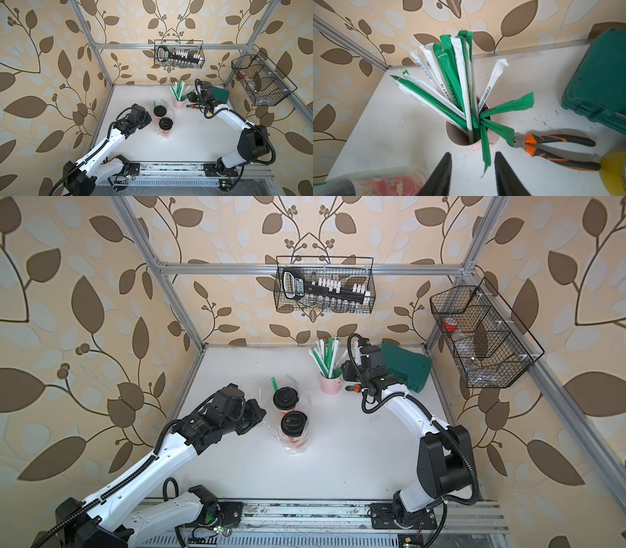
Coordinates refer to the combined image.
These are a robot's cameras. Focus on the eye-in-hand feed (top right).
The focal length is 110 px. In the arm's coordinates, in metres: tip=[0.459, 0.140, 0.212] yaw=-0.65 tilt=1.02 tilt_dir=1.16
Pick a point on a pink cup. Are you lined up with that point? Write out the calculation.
Pink cup: at (453, 133)
Going straight down, the gripper lands at: (501, 161)
Error right in the image ≈ -0.079 m
Error up in the image ≈ 0.044 m
Image right, in the arm's axes = (cos(yaw), sin(yaw)) = (cos(-0.65), sin(-0.65)) = (0.796, -0.605)
Image up, in the arm's axes = (-sin(yaw), cos(yaw)) = (0.605, 0.796)
Move = error right * image right + error up * image up = -0.079 * (0.796, -0.605) + 0.044 * (0.605, 0.796) = (-0.036, 0.083) m
Target = tip + move = (0.459, 0.140) + (-0.036, 0.083) = (0.423, 0.223) m
Distance to move = sqrt((-0.036)^2 + 0.083^2) = 0.090 m
Lined up (within 0.02 m)? 0.090 >= 0.02, so no
